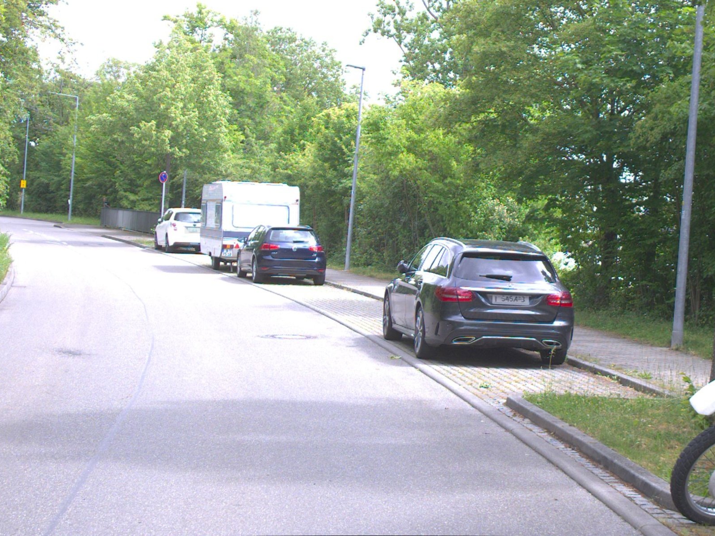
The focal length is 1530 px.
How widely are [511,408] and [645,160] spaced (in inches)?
510

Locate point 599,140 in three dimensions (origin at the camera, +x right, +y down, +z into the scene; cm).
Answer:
(408, -215, 2583)

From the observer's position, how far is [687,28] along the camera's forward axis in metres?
26.1

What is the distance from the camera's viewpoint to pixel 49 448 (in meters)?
10.9

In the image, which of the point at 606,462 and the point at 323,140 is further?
the point at 323,140

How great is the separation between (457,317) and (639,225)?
31.9 feet

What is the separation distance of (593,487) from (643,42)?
651 inches

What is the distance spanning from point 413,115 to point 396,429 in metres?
28.1

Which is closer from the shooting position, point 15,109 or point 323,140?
point 15,109

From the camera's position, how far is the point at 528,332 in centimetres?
1732

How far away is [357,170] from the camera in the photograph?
159ft

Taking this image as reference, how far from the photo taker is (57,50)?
27.9 meters

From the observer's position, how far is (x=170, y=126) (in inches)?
2351

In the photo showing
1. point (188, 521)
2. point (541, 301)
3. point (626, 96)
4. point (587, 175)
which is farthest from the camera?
point (626, 96)

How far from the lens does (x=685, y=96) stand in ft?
73.5

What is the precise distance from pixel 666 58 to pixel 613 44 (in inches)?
70.6

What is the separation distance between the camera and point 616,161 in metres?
28.5

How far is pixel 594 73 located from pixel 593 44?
1.29m

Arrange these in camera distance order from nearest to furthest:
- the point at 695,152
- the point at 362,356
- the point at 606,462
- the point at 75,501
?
the point at 75,501 → the point at 606,462 → the point at 362,356 → the point at 695,152

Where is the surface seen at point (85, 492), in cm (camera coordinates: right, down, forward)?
(-162, 133, 913)

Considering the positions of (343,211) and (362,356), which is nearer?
(362,356)

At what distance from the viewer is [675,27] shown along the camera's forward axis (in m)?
24.8

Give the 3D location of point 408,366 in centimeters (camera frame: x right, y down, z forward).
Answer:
(59, 114, 1776)
